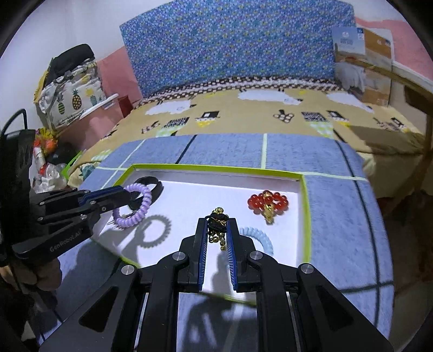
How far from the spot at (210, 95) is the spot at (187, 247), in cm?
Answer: 98.3
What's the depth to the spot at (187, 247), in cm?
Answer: 8.7
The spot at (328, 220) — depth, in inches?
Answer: 6.4
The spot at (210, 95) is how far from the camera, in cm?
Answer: 90.0
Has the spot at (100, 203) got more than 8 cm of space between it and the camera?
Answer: Yes
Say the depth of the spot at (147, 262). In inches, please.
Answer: 6.7
